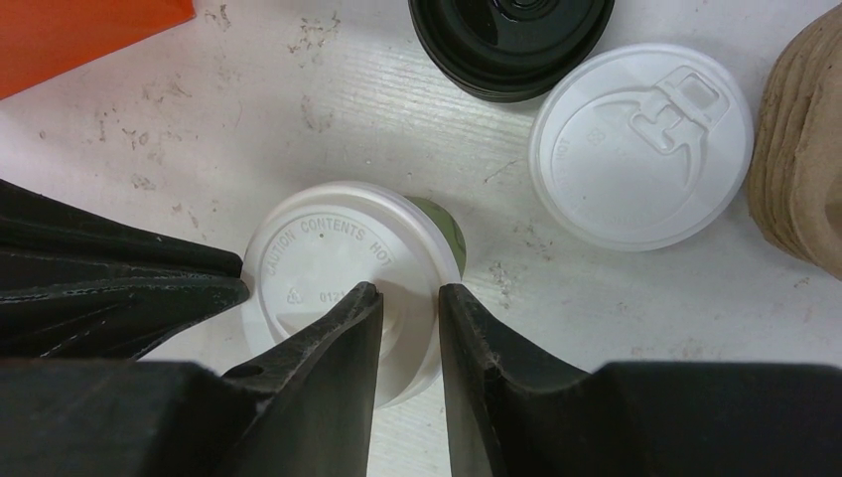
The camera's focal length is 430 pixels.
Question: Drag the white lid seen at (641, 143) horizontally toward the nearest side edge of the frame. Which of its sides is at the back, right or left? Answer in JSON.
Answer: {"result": "left"}

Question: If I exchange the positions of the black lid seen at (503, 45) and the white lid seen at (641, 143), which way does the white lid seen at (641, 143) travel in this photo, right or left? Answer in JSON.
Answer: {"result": "left"}

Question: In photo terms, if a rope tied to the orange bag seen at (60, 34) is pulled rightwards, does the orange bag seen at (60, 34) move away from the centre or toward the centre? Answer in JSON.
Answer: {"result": "toward the centre"}

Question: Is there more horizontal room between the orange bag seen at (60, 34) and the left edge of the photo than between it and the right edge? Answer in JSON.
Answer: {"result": "no"}

